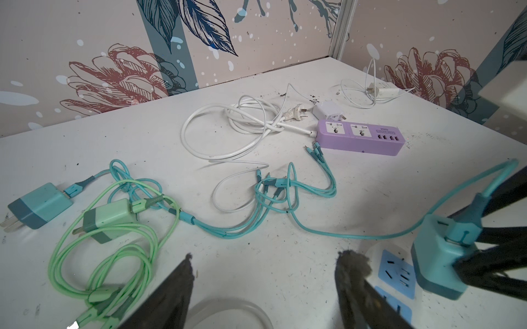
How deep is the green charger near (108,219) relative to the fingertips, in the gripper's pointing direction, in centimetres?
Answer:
Roughly 11 centimetres.
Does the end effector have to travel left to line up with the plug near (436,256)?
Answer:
no
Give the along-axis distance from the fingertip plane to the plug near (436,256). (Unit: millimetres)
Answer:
29 millimetres from the fingertips.
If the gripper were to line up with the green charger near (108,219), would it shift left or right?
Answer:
The answer is left.
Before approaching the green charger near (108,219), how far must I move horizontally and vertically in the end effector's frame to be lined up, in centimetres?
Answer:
Shift 18 centimetres to the left and 7 centimetres down.
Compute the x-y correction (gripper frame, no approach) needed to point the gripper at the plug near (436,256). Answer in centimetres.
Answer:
In the gripper frame, pointing the fingers straight at the plug near (436,256) calls for a shift of 13 centimetres to the right and 3 centimetres down.
